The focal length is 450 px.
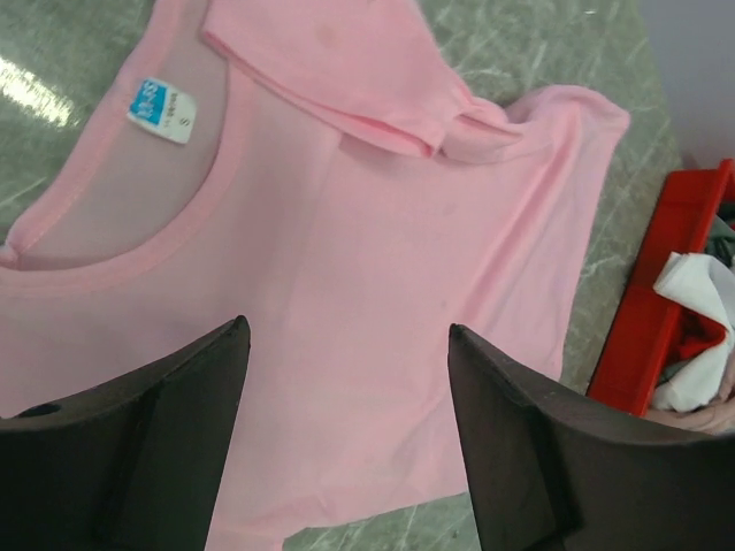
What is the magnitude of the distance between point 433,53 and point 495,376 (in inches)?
10.00

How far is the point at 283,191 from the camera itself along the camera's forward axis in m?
0.276

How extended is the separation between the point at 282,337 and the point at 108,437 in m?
0.227

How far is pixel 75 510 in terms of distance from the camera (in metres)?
0.064

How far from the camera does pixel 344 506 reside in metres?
0.363

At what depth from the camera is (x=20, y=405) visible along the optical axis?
0.209 m

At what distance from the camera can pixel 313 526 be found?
1.129ft

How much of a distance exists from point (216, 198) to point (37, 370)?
12.1 centimetres

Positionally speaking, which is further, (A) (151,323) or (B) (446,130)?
(B) (446,130)

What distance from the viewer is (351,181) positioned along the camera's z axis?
30.7 cm

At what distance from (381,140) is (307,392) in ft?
0.582

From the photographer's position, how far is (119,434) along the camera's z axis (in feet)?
0.235

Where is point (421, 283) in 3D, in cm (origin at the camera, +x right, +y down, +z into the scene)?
(4.5, 0.7, 37.2)

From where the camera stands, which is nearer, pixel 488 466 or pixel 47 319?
pixel 488 466

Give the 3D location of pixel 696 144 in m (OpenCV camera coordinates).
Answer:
(0.495, -0.197, 0.674)

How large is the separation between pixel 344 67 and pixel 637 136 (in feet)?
1.599

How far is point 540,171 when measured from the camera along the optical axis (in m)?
0.455

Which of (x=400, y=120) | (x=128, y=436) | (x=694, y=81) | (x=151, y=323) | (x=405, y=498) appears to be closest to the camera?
(x=128, y=436)

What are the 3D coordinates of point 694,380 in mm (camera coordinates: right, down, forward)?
(415, 133, 566)

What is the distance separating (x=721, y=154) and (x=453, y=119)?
2.007 feet

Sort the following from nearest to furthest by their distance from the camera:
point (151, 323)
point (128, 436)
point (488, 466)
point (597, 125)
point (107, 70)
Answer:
point (128, 436), point (488, 466), point (107, 70), point (151, 323), point (597, 125)

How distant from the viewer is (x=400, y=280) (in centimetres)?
35.6

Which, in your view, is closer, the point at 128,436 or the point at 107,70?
the point at 128,436
